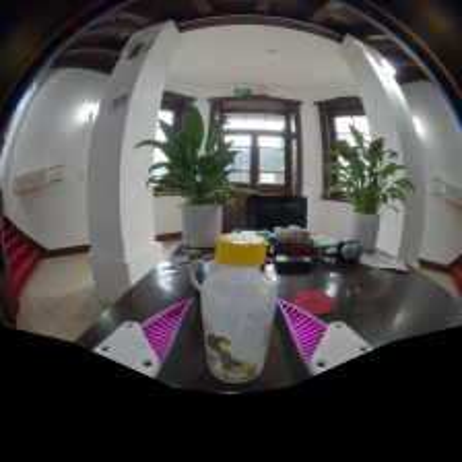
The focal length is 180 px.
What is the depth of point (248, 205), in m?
1.25
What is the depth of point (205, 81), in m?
2.74
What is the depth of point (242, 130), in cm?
350.5
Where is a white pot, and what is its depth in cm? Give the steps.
Location: (201, 223)
Edges: (184, 225), (221, 225)
Apparent span = 221 - 184 = 37 px
True span: about 13.8 cm
Depth = focal length * true span / apparent span = 180 * 13.8 / 37 = 67.1 cm
